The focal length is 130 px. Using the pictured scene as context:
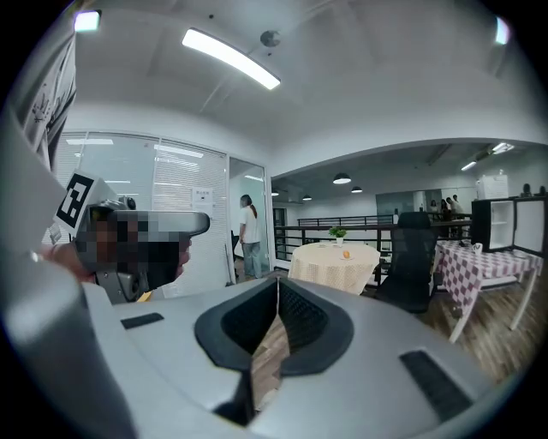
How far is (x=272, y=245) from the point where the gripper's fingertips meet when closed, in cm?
279.7

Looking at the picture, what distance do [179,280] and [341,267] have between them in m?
2.029

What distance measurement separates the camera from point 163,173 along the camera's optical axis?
4.588ft

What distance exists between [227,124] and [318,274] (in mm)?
2975

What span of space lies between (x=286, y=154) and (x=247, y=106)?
150.3 cm

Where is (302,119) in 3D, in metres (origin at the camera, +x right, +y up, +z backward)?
(0.555, 2.102, -2.364)

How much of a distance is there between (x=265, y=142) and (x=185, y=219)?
3299 millimetres

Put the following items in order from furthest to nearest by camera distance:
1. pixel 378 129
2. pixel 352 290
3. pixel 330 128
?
1. pixel 330 128
2. pixel 378 129
3. pixel 352 290

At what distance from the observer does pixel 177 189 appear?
1.539m

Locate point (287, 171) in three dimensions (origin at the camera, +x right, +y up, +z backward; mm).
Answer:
(222, 988, -2661)

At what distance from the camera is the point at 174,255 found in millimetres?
133

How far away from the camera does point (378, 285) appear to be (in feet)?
3.426

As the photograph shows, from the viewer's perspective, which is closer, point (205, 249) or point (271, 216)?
point (205, 249)

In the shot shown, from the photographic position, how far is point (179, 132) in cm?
157.3

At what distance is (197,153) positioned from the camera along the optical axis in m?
1.734

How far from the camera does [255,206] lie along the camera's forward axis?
2.995 m

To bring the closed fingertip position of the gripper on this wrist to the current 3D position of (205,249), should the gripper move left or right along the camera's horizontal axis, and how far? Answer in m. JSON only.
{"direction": "left", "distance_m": 1.062}

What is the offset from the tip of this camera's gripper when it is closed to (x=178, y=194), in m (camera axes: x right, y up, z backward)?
(-1.378, 0.378, -1.439)

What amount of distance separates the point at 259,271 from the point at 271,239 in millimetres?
776

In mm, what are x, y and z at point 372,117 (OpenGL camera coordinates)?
(1544, 1613, -1495)

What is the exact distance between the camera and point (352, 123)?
5.672 feet

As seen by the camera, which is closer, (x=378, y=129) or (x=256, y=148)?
(x=378, y=129)

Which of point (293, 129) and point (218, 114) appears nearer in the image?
point (218, 114)

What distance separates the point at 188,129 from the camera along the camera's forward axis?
167.8 centimetres

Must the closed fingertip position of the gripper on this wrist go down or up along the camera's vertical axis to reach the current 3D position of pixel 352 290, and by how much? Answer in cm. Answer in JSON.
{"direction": "down", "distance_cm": 59.8}

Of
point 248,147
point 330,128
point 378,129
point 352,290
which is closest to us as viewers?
point 352,290

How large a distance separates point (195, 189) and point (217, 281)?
4.874 ft
